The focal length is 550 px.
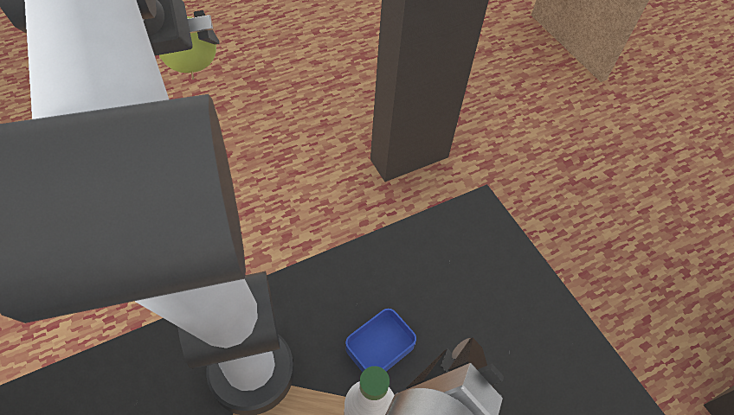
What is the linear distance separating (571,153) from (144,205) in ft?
7.437

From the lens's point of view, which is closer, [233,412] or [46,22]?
[46,22]

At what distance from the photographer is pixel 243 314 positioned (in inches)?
19.19

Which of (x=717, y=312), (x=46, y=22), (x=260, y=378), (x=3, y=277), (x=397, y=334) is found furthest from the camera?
(x=717, y=312)

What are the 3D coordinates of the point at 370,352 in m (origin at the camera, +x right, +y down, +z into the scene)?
(0.004, 0.213, 0.804)

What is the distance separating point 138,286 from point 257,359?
455 millimetres

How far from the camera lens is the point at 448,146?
215.9 centimetres

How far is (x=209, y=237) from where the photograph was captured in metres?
0.226

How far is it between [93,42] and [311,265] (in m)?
0.624

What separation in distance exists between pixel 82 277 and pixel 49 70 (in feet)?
0.401

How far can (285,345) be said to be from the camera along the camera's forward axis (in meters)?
0.771

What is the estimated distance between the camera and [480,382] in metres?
0.420

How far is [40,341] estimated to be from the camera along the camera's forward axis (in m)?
1.735

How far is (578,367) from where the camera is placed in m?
0.807

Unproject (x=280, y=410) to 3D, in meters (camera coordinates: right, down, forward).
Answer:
(-0.120, 0.280, 0.755)

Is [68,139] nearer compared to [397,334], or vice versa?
[68,139]

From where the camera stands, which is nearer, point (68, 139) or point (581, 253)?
point (68, 139)

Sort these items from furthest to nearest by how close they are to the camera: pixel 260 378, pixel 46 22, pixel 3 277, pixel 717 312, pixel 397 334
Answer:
pixel 717 312
pixel 397 334
pixel 260 378
pixel 46 22
pixel 3 277

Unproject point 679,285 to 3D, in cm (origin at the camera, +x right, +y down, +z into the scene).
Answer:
(110.8, 27.7, 194.1)

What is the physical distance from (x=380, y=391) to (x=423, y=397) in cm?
14.8

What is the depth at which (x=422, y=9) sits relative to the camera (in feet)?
5.003

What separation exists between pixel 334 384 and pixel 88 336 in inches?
50.98

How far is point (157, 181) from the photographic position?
21.9cm
